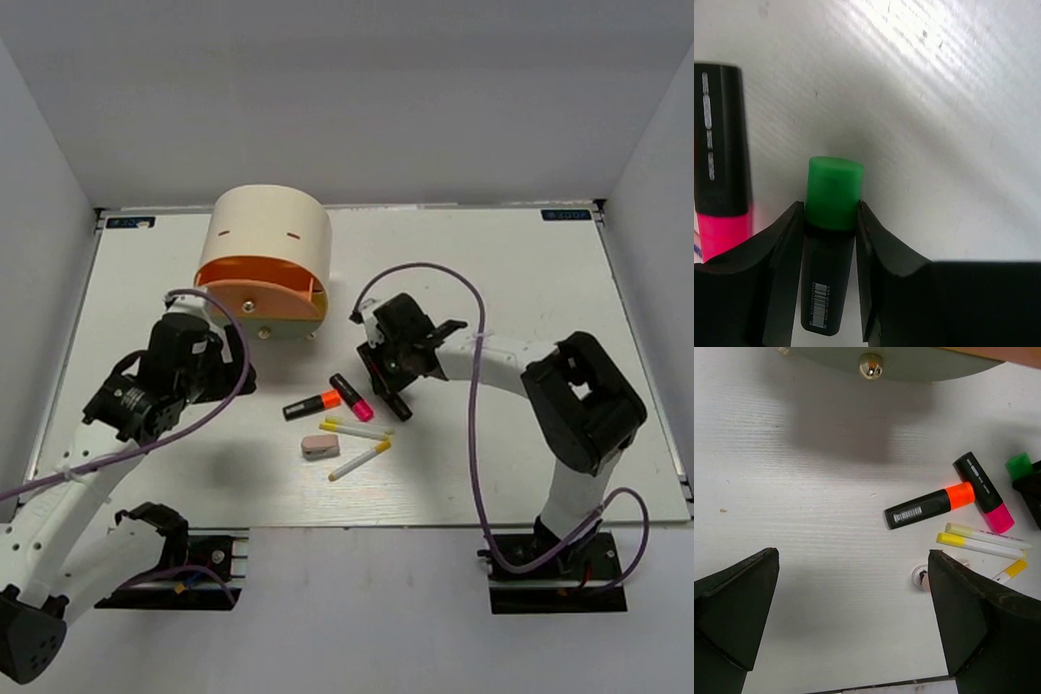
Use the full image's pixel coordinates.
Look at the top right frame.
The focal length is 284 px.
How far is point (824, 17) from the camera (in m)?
0.12
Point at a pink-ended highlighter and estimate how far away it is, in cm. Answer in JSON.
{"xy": [720, 159], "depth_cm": 13.3}
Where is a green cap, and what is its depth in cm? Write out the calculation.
Location: (832, 217)
Opposite edges: (830, 230), (837, 158)
Size in the image = √((837 − 830)² + (230 − 158)²) = 72 px
Actual size ≈ 3.4 cm
Distance = focal length × actual size / size in the image = 284 × 3.4 / 72 = 13.4 cm
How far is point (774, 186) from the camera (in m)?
0.15
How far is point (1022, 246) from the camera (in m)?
0.15
